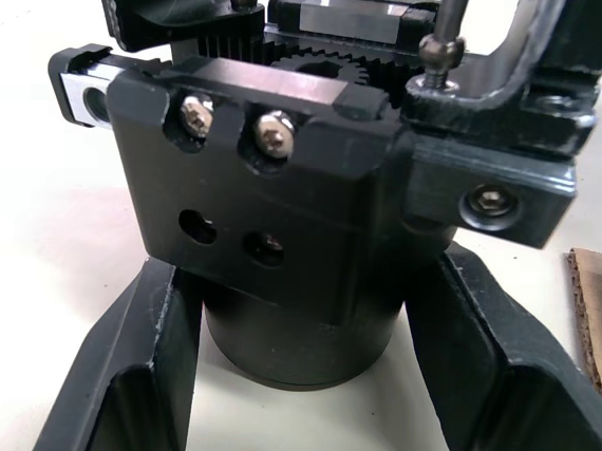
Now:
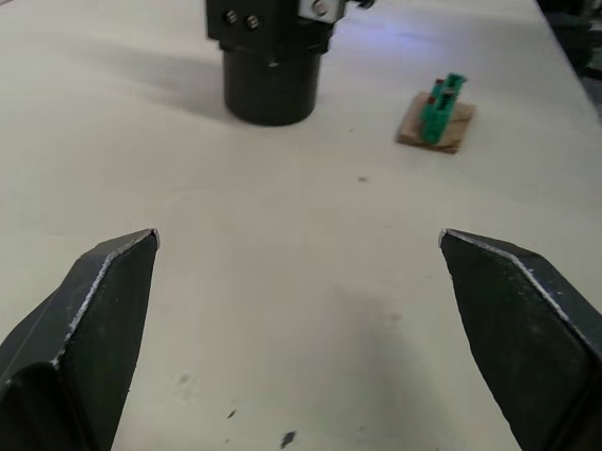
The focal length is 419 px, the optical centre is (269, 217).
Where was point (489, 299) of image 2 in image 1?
on the gripper
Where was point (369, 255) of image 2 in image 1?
out of view
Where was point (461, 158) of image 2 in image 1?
out of view
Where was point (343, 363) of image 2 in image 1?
out of view
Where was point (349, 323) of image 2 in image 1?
out of view
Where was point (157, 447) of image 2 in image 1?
out of view
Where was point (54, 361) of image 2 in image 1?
on the gripper
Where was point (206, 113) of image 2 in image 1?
hidden
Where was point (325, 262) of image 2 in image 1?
out of view
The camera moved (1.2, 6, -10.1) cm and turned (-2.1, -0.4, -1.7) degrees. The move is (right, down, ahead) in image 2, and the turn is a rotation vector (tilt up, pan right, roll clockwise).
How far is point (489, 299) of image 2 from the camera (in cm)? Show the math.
In image 1: it moves with the camera, so can't triangulate
Depth by eye ≈ 8.0 cm
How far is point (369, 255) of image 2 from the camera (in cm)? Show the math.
In image 1: out of view, so can't triangulate
Depth by eye ≈ 14.1 cm
